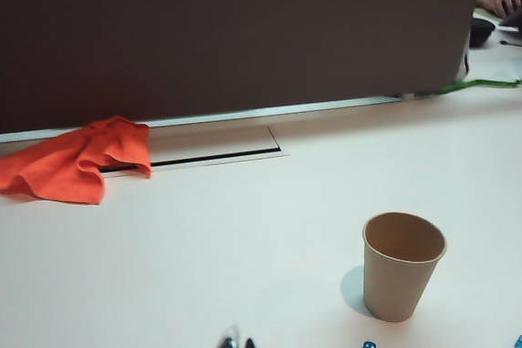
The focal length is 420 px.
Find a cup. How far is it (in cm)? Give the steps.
Location: (403, 244)
Edge pixels: (404, 213), (404, 319)
Span in the image = 319 − 213 = 106 px
Real span ≈ 10.7 cm
Distance = focal length × real span ÷ span in the image = 420 × 10.7 ÷ 106 = 42.4 cm
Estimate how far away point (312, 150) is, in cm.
71.3
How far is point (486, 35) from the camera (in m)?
1.18
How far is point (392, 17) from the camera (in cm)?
75.9
